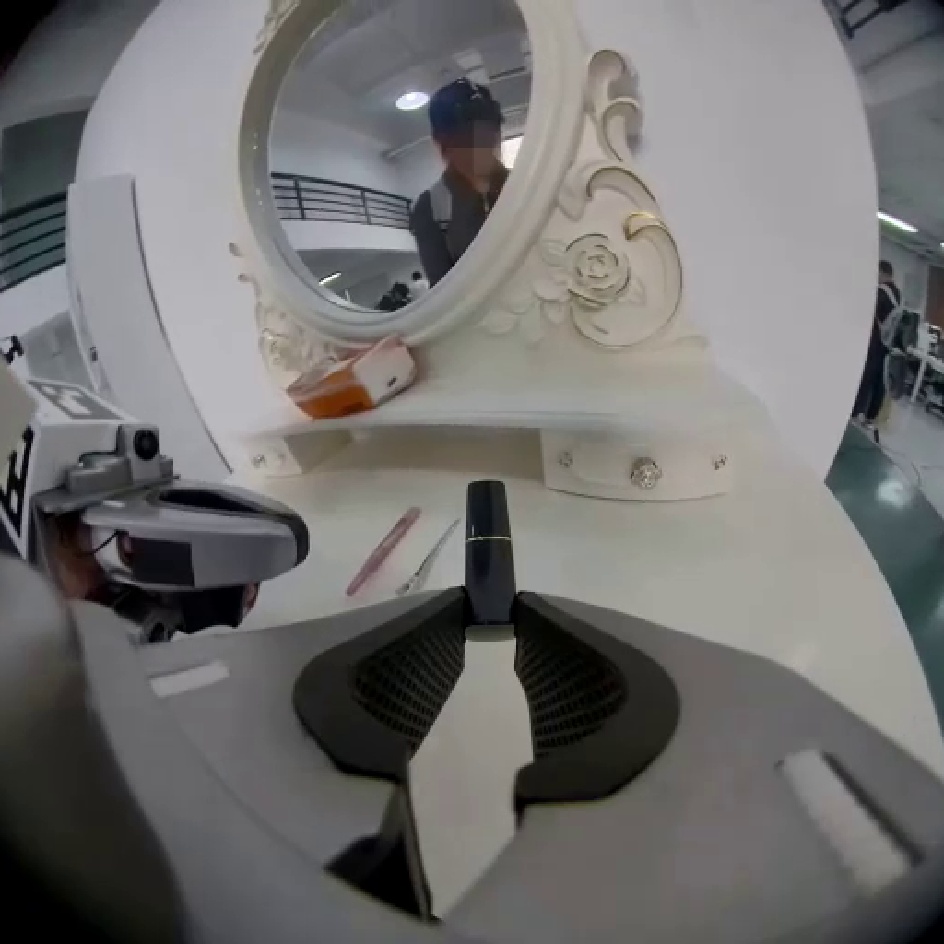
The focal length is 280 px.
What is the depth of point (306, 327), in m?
0.353
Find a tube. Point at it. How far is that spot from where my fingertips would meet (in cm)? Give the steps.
Where the fingertips would meet: at (478, 594), depth ≈ 10.7 cm
Tube: at (487, 541), depth ≈ 12.1 cm
Forward = object depth - fingertip depth = 12.1 - 10.7 = 1.4 cm
Right of the fingertips ≈ 0.4 cm
Down from the fingertips ≈ -1.8 cm
Distance = √(forward² + right² + down²) = √(1.4² + 0.4² + (-1.8)²) = 2.3 cm
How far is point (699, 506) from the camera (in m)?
0.208
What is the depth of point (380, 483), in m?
0.336
